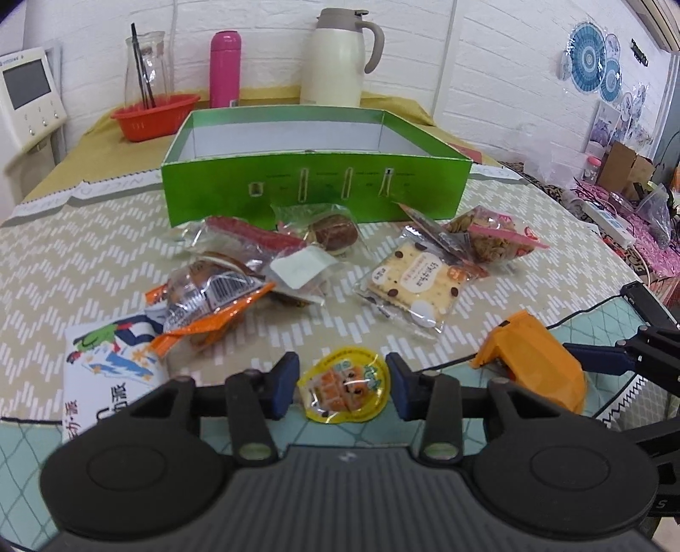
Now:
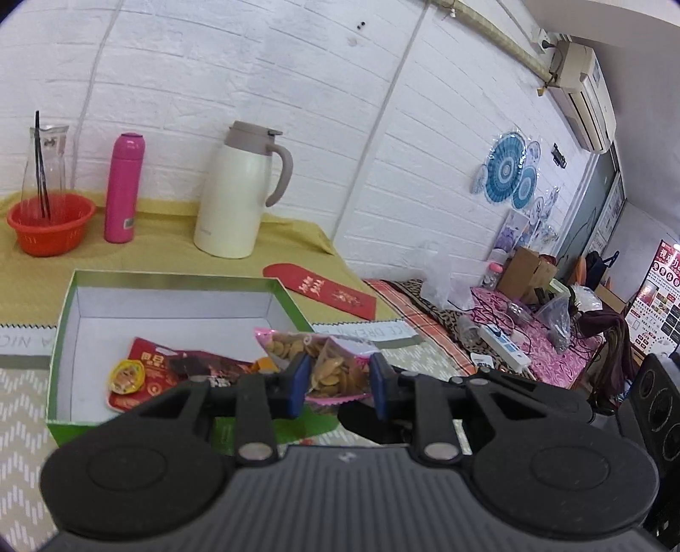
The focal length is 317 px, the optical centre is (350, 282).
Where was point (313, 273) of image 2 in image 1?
hidden
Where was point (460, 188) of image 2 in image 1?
[547, 73]
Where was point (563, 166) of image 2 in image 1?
[645, 64]
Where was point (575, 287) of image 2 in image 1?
[672, 191]
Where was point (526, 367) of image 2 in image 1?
[631, 244]
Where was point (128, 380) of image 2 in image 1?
hidden
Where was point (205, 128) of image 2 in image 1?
[295, 22]
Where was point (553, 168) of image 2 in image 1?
[636, 65]
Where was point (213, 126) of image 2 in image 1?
[303, 20]
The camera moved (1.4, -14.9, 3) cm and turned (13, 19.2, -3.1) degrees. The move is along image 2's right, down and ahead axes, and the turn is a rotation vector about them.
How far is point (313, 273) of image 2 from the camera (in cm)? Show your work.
Match in image 1: hidden, so can't triangulate
Depth by eye: about 64.9 cm
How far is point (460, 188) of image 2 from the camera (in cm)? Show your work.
Match in image 1: (547, 73)
Lens distortion: too large to triangulate
Depth by eye: about 103.4 cm
